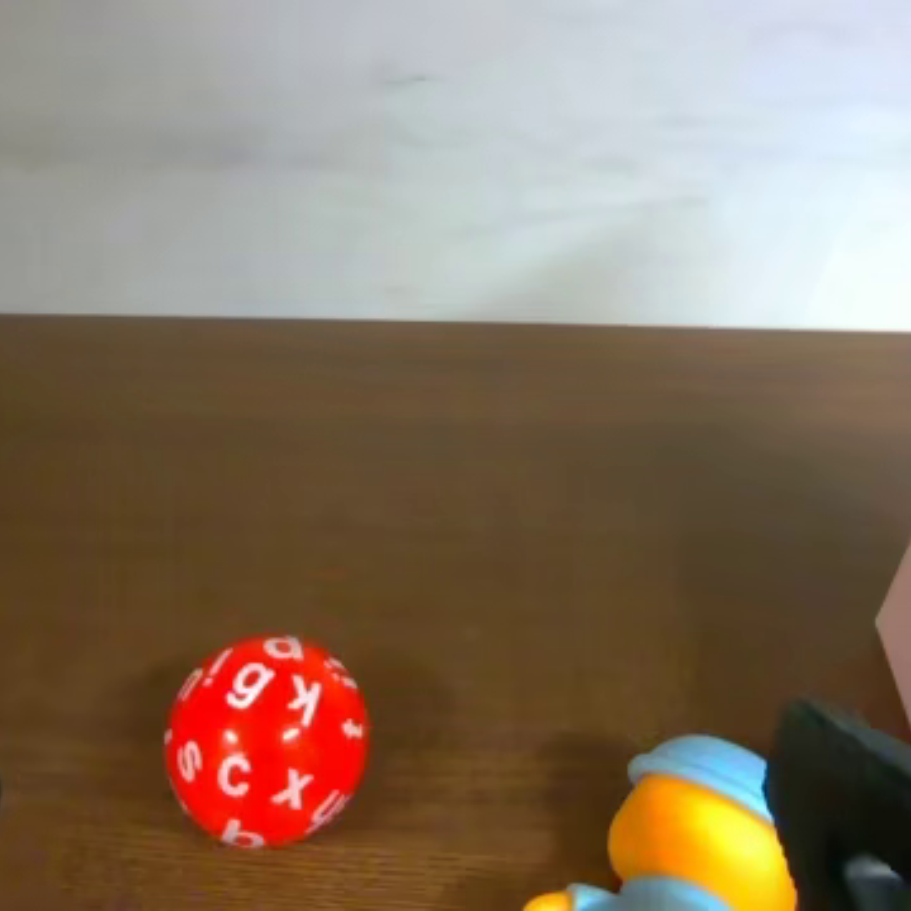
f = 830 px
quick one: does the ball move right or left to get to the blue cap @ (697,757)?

Right.

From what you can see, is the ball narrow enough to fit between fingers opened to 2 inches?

Nope.

